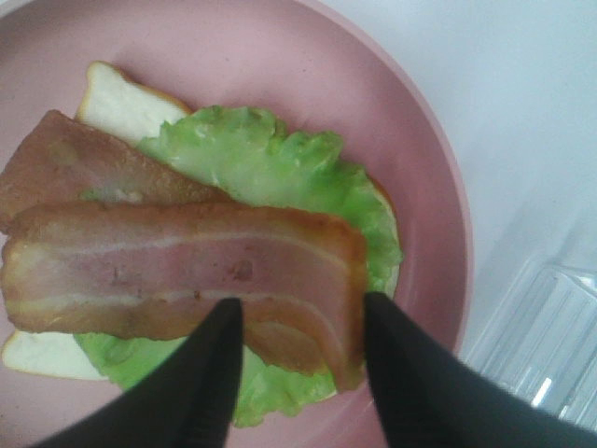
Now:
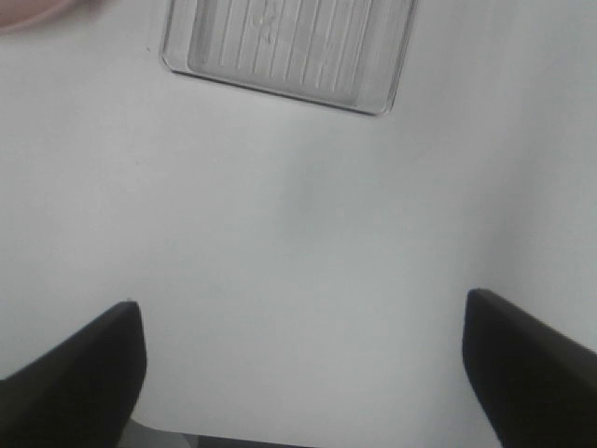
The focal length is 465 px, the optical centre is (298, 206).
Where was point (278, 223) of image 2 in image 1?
out of view
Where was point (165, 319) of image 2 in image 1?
out of view
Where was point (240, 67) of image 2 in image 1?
out of view
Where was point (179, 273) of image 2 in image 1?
out of view
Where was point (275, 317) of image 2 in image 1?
out of view
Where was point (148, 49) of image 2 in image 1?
out of view
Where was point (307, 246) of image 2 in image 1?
out of view
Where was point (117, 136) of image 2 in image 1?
out of view
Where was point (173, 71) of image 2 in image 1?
out of view
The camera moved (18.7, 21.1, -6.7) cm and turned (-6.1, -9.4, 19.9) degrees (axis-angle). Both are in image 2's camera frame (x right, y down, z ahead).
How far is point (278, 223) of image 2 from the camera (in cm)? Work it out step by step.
Match in image 1: out of view, so can't triangulate
Depth: about 31.4 cm
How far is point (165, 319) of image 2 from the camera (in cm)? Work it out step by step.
Match in image 1: out of view, so can't triangulate
Depth: about 31.8 cm
